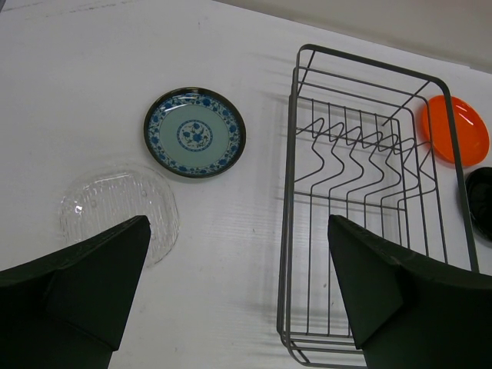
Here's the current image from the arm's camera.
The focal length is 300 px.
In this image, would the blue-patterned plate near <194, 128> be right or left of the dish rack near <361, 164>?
left

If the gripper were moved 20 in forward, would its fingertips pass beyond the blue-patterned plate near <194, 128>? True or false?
true

